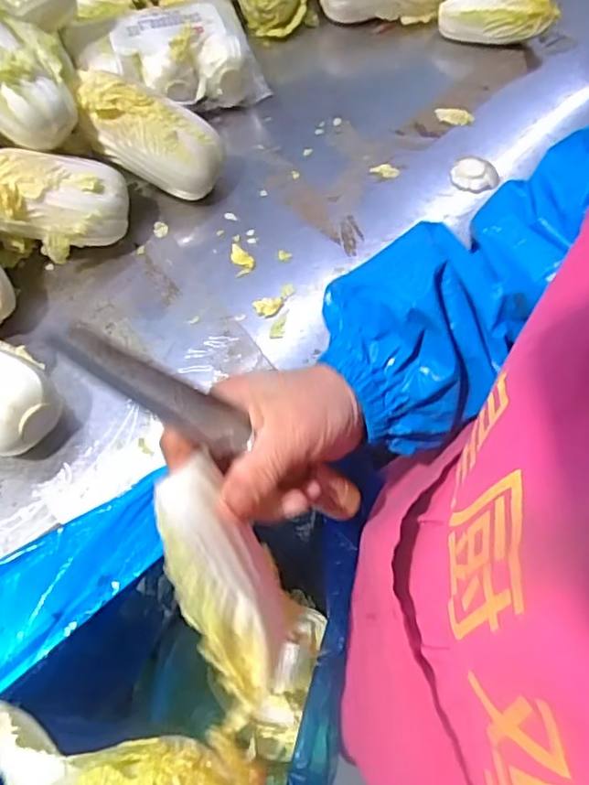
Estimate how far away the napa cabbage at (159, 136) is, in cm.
59.5
